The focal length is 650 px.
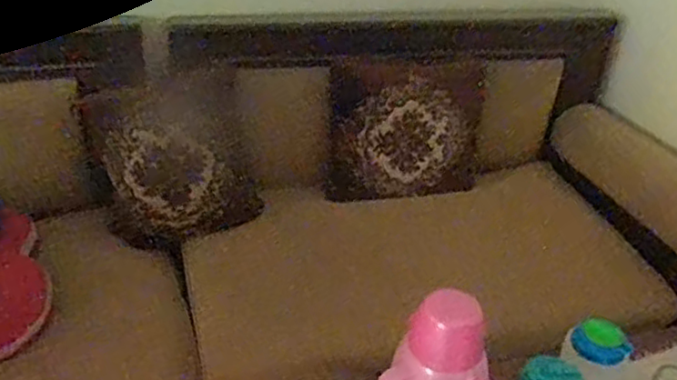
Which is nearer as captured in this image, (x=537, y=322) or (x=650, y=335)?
(x=650, y=335)

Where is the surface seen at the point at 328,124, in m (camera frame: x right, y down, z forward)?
(-0.026, -0.161, 1.597)

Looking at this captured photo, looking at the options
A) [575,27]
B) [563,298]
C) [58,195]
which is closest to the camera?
[58,195]

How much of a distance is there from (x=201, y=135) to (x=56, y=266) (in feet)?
1.379

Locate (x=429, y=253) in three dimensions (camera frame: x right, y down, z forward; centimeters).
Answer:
(22.2, 15.5, 160.2)

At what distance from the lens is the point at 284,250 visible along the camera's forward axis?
1547 mm

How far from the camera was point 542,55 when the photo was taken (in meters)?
1.789

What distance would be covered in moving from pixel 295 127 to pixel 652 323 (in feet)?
3.019

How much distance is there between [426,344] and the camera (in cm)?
79.3

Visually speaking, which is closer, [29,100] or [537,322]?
[29,100]

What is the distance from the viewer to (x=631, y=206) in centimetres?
163.6

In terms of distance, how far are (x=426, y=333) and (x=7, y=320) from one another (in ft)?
2.881

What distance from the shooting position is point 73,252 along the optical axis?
1.347 m

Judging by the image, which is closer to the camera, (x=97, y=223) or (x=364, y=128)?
(x=97, y=223)

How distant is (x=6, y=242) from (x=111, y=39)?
48.2cm

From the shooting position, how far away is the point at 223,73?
60.56 inches

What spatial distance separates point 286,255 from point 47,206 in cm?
52.9

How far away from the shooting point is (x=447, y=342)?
0.788 metres

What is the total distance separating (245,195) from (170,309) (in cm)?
30.3

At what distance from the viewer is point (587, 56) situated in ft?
5.747

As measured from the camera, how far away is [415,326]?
2.612ft

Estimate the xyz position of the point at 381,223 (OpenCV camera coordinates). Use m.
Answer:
(0.106, 0.081, 1.597)

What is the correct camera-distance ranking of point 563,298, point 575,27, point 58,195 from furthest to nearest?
point 575,27 > point 563,298 > point 58,195
